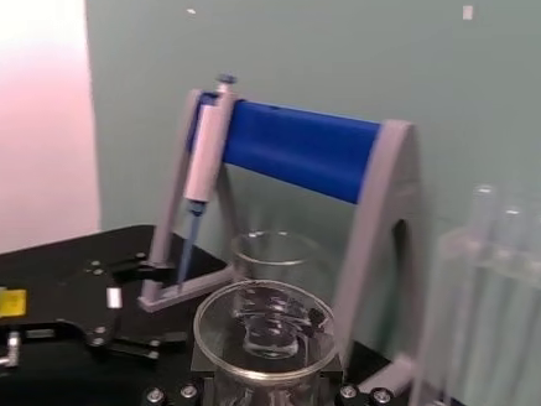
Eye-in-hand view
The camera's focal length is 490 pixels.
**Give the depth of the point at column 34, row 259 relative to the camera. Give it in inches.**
Approximately 28.5 in.

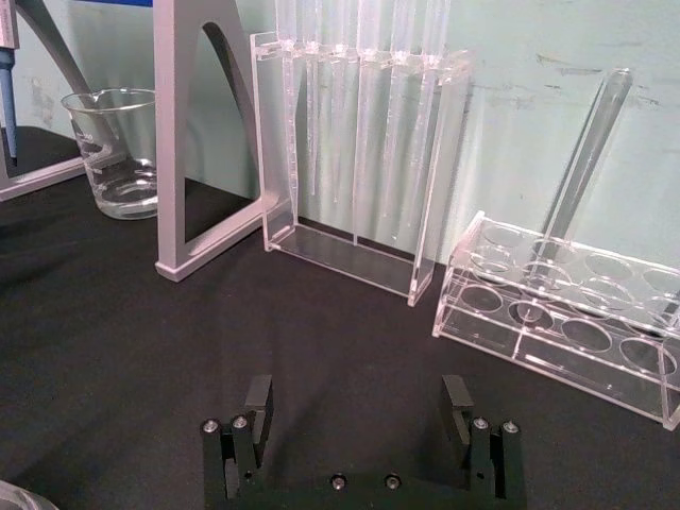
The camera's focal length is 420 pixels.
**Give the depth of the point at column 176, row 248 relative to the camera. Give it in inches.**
Approximately 13.8 in.

